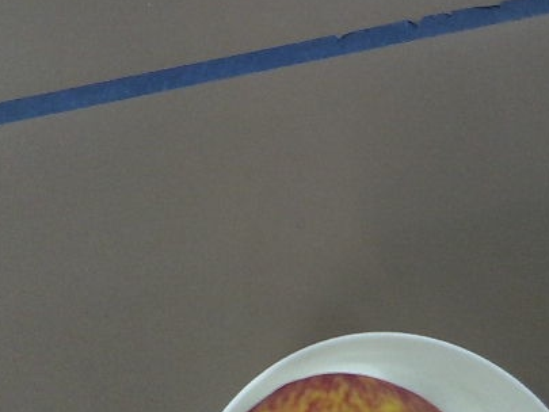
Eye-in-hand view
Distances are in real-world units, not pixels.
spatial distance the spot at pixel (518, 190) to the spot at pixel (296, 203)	8.8cm
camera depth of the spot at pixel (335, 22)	26.5cm
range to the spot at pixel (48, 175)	26.0cm
